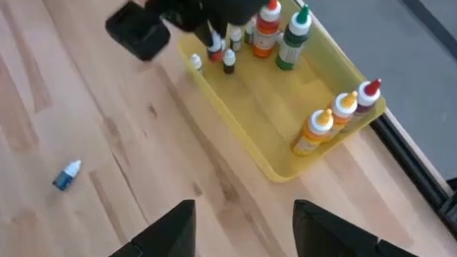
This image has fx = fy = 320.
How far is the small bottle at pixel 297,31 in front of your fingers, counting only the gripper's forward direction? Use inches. 14.6
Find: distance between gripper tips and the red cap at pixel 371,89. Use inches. 13.8
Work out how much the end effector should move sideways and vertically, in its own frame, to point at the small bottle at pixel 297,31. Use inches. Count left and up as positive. [-3.7, 2.7]
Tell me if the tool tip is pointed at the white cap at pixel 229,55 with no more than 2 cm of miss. no
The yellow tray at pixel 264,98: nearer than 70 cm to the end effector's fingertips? yes
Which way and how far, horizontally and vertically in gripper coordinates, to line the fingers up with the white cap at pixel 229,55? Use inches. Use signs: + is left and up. [-0.1, 1.4]
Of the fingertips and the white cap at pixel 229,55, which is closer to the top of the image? the white cap at pixel 229,55
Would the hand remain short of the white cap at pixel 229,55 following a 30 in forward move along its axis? no
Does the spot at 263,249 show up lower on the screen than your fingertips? yes
